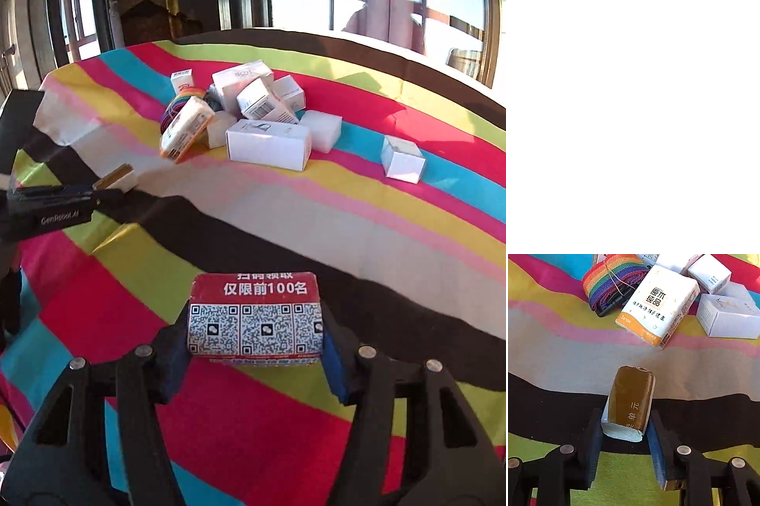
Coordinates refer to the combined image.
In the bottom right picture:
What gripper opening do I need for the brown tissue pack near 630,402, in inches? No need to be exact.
1 inch
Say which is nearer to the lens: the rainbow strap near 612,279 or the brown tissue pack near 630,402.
the brown tissue pack
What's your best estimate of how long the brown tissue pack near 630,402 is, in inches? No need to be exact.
2 inches
